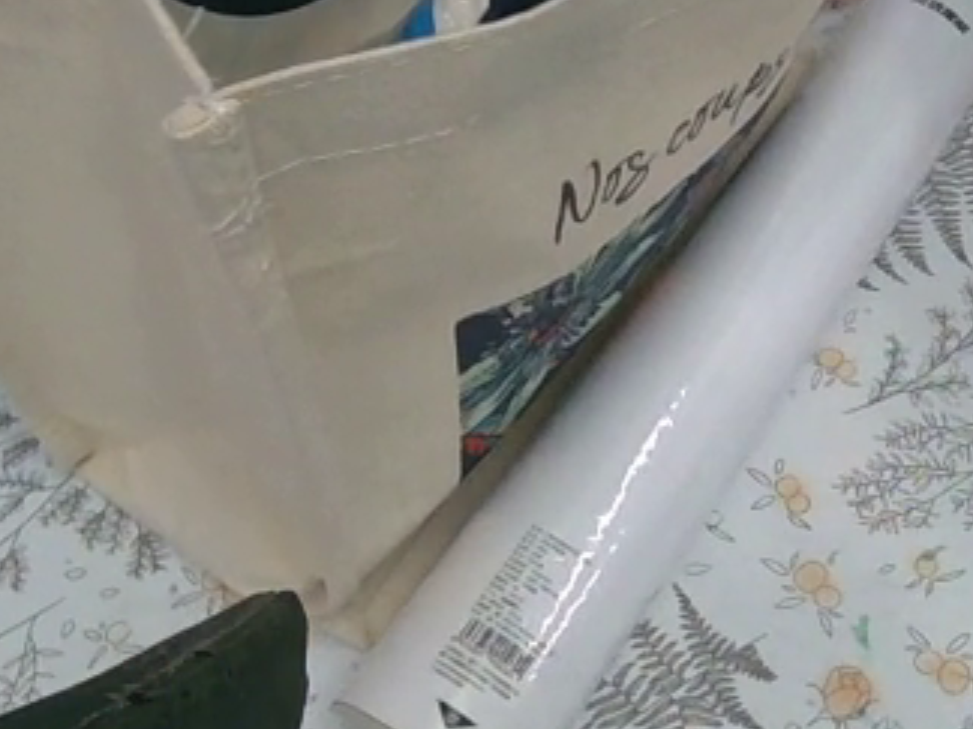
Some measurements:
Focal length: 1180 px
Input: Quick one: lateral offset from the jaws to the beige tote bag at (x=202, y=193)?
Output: The lateral move that lines the hand up with the beige tote bag at (x=202, y=193) is 7.7 cm to the left.
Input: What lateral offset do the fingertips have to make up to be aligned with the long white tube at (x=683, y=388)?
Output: In the left-right direction, the long white tube at (x=683, y=388) is displaced from the claw by 1.0 cm to the right.
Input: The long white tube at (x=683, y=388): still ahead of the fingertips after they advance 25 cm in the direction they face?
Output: no
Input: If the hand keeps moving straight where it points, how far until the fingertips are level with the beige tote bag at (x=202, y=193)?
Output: The approach depth from the fingertips to the beige tote bag at (x=202, y=193) is about 8.5 cm.
